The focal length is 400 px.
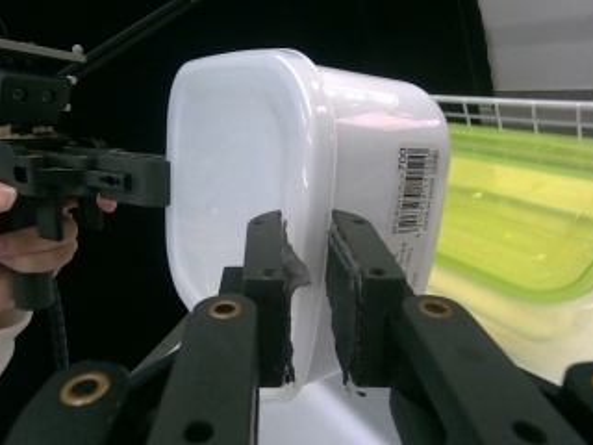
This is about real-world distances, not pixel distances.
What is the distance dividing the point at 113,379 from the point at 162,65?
45.08 inches

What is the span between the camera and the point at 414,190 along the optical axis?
0.140 metres

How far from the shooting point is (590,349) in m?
0.370

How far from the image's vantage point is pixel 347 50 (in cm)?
138.7

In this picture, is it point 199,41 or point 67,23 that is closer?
point 67,23

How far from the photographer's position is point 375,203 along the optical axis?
125 mm

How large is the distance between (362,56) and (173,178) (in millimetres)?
1381

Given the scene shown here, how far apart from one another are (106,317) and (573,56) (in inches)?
69.78

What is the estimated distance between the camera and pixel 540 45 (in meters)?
1.469

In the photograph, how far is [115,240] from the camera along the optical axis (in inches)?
44.85

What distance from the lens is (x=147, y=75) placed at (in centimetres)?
104.0

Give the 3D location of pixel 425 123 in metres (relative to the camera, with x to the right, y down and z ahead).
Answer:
(0.044, -0.034, 0.140)

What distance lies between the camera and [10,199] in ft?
0.626

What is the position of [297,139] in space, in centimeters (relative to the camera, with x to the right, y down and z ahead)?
(0.0, -2.0, 9.9)

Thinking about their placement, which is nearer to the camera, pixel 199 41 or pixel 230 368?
pixel 230 368

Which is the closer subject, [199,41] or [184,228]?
[184,228]

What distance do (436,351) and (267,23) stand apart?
1.288m

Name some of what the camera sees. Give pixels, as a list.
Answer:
- green tub [549,217]
